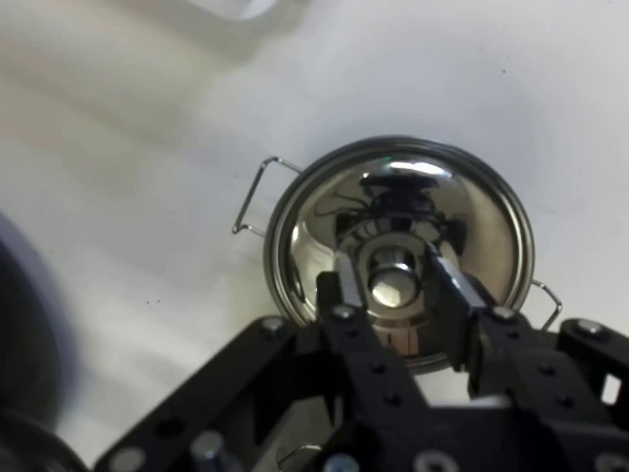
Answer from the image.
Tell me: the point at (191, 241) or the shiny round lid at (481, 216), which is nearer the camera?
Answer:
the shiny round lid at (481, 216)
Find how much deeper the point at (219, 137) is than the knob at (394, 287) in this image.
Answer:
approximately 28 mm
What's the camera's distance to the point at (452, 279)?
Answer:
approximately 153 mm
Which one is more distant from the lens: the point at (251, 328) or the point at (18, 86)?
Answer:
the point at (18, 86)
